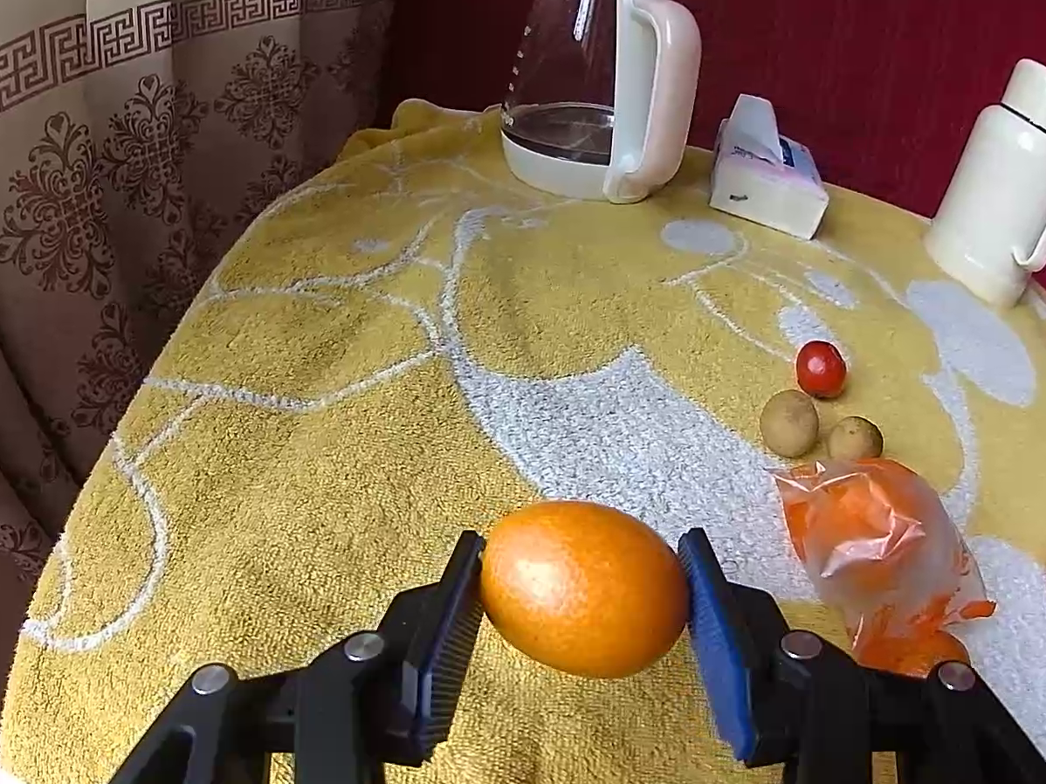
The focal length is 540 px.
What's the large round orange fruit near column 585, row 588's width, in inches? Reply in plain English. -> A gripper closing on the large round orange fruit near column 585, row 588 needs an opening of about 1.6 inches.
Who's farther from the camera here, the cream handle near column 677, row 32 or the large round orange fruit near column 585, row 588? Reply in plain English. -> Measured from the camera, the farther of the cream handle near column 677, row 32 and the large round orange fruit near column 585, row 588 is the cream handle.
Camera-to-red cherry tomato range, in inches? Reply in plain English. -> Seen from the camera, the red cherry tomato lies at a depth of 9.9 inches.
